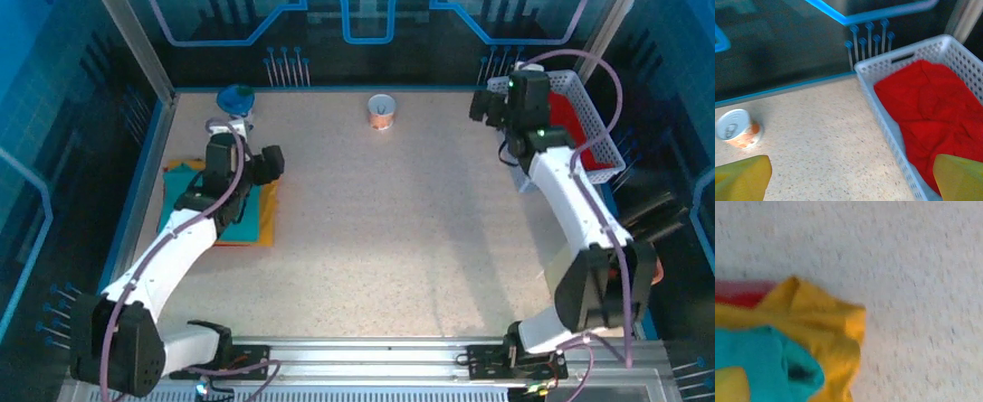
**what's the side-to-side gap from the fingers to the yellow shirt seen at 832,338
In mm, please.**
Just about 31 mm left.

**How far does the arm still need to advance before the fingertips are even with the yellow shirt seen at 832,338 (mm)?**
Estimated 106 mm.

